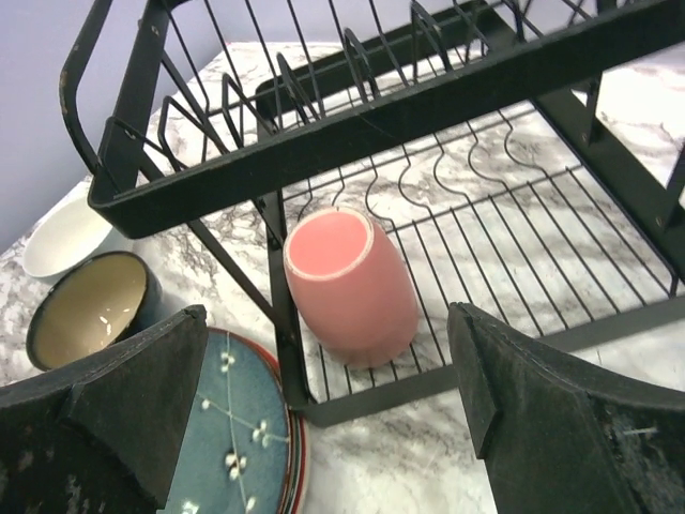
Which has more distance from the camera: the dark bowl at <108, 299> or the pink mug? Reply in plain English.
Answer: The dark bowl is farther.
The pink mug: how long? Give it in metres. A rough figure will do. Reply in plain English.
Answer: Maybe 0.12 m.
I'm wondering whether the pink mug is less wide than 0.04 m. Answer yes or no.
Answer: no
